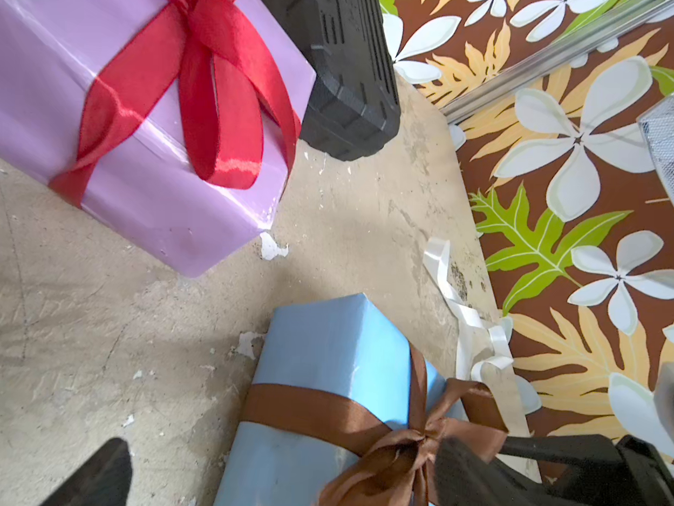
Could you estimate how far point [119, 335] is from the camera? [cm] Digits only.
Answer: 17.0
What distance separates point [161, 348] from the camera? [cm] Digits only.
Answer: 18.6
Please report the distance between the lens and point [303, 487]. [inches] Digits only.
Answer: 6.3
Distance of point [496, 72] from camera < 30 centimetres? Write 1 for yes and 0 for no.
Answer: 0
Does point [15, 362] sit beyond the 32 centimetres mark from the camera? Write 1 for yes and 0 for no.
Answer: 0
